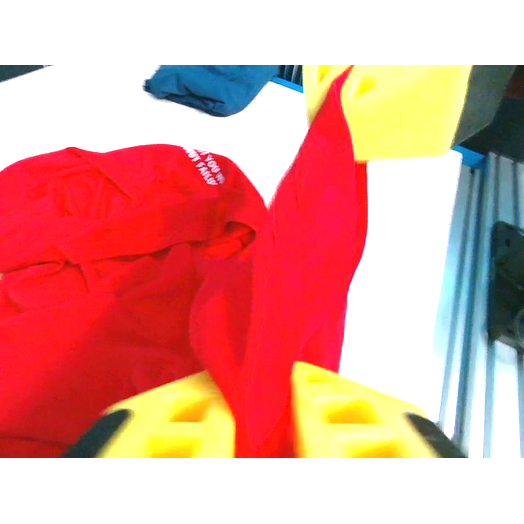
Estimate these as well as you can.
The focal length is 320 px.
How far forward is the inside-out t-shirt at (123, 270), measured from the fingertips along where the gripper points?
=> about 17.5 cm
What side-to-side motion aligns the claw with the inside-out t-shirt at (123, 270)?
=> 12.6 cm to the left
